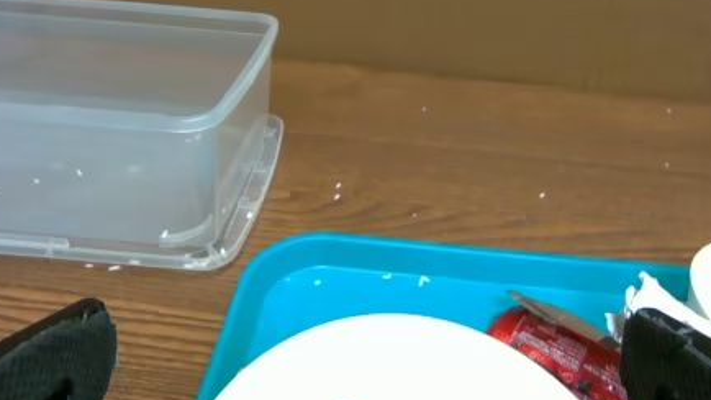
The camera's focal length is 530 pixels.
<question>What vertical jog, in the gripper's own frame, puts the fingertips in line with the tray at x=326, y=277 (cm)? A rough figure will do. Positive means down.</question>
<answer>15</answer>
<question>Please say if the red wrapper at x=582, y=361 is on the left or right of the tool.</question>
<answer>right</answer>
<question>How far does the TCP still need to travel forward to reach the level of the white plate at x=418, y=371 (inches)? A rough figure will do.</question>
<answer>4</answer>
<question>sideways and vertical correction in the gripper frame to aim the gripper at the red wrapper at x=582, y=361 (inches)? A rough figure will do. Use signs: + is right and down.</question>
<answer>[4, 6]</answer>
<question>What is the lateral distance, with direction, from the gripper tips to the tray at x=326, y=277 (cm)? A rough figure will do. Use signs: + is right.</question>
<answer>-3</answer>
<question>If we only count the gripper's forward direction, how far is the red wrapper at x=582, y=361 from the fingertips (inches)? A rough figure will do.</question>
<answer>5</answer>
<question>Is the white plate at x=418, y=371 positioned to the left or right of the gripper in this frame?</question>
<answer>right</answer>
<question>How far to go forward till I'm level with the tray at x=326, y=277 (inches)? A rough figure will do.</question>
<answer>7</answer>
